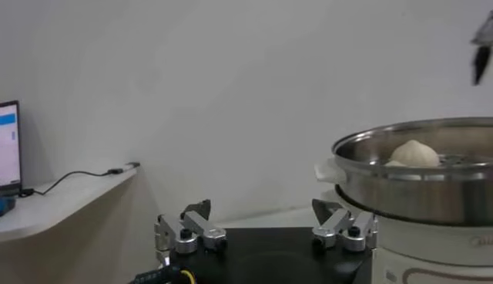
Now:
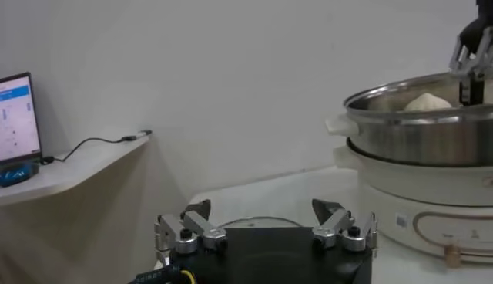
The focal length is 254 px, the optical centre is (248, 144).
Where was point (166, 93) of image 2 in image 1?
[157, 126]
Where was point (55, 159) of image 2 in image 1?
[35, 191]
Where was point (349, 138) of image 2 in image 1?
[337, 185]
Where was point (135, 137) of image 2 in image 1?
[121, 170]
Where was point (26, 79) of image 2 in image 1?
[14, 107]
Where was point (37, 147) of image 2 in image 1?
[17, 178]
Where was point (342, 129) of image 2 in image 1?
[330, 176]
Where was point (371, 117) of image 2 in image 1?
[358, 168]
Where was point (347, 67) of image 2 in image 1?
[336, 107]
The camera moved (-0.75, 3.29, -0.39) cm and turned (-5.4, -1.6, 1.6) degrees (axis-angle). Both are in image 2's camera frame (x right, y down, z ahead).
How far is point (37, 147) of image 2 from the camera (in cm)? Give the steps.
Match in image 1: (17, 178)
Lens distortion: small
Without the rotation = (17, 178) rotated by (5.4, 1.6, -1.6) degrees = (32, 159)
Shift in y = 159 − 147 = 12 px
Pixels from centre = 159 − 144 = 15 px
Depth = (focal length × move down − pixels from centre × move ahead) ÷ shift = (254 × 3.29 − 15 × (-0.39)) ÷ 12 = (835.66 − (-5.85)) ÷ 12 = 841.51 ÷ 12 = 70.1 cm
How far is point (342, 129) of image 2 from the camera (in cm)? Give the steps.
Match in image 1: (330, 176)
Lens distortion: small
Without the rotation = (330, 176) rotated by (5.4, 1.6, -1.6) degrees = (338, 150)
Shift in y = 150 − 129 = 21 px
Pixels from centre = 150 − 144 = 6 px
Depth = (focal length × move down − pixels from centre × move ahead) ÷ shift = (254 × 3.29 − 6 × (-0.39)) ÷ 21 = (835.66 − (-2.34)) ÷ 21 = 838 ÷ 21 = 39.9 cm
